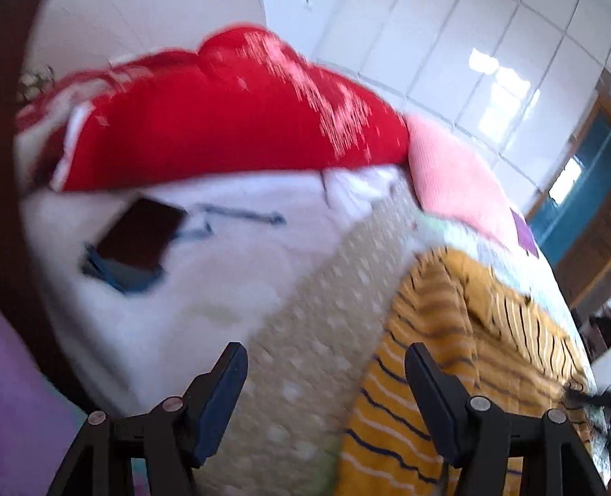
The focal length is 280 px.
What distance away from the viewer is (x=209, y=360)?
19.3 centimetres

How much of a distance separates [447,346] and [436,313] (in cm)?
5.7

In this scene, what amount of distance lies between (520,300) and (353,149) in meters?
0.460

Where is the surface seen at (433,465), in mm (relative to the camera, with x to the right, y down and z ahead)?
(108, 186, 171)

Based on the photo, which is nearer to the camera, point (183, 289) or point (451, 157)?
point (183, 289)

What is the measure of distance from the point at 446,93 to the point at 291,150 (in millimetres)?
1911

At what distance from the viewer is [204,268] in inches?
10.63

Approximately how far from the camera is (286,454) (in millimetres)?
157

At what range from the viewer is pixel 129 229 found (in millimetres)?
263

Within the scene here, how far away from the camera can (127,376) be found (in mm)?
162

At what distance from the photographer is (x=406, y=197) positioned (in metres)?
0.637

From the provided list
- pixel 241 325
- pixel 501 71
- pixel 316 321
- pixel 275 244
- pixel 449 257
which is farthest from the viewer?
pixel 501 71

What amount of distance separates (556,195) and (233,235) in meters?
3.352

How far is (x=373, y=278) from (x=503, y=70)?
2.189m

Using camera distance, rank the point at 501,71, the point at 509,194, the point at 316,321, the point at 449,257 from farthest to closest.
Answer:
1. the point at 509,194
2. the point at 501,71
3. the point at 449,257
4. the point at 316,321

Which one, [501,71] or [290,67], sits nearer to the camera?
[290,67]

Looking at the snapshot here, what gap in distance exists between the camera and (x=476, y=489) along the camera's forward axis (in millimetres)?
36

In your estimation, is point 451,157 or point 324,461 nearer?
point 324,461

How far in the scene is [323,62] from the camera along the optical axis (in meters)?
1.965

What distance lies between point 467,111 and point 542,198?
1343mm

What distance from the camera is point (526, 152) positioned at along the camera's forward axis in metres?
1.581

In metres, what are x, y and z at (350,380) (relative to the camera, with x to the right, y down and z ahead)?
(0.038, 0.116, 0.226)

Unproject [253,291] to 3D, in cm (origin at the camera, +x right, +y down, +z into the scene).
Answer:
(-5.0, 4.1, 26.7)
